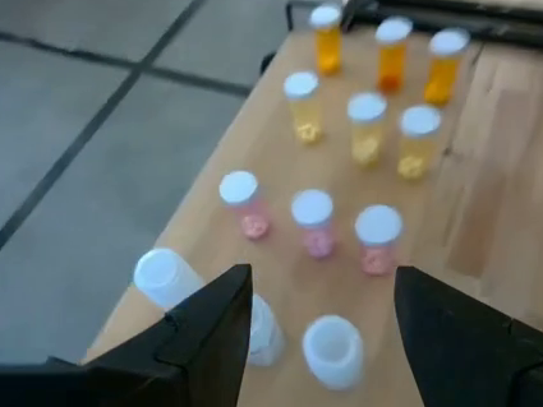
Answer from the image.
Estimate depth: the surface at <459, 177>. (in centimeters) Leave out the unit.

49

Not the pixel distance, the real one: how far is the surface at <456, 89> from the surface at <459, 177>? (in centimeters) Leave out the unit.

15

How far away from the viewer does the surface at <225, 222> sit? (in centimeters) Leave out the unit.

35

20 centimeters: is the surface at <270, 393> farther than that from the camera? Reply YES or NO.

YES

